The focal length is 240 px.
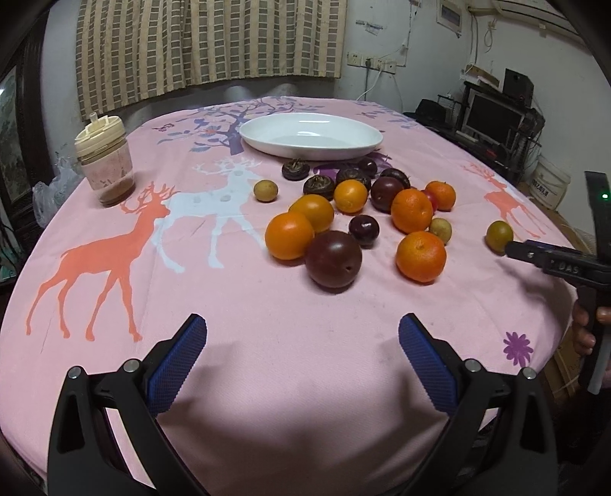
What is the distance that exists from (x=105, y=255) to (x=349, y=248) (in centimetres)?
24.3

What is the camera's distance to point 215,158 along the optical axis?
0.345m

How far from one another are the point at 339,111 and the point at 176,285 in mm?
702

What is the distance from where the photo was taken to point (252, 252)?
0.198m

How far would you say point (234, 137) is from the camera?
415mm

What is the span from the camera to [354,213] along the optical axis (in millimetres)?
246

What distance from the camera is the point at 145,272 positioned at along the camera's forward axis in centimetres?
17.4

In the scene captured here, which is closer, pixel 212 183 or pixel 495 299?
pixel 495 299

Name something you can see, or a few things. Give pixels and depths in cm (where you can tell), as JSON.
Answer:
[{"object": "white bucket", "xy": [549, 183]}, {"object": "pink deer tablecloth", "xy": [267, 343], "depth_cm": 13.8}, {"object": "monitor", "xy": [492, 118]}, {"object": "white oval plate", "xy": [311, 136], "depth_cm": 42.1}]

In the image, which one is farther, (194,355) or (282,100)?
(282,100)

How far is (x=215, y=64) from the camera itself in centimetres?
76.9

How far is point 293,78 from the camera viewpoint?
1.019 metres

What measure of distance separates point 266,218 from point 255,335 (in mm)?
126

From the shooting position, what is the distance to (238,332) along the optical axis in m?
0.144

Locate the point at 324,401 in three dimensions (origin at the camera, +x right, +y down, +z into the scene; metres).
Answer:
(0.012, 0.083, 0.111)

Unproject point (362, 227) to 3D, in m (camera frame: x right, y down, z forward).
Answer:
(0.052, -0.021, 0.196)

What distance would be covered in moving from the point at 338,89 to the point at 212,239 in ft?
4.367

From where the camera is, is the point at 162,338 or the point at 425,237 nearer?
the point at 162,338
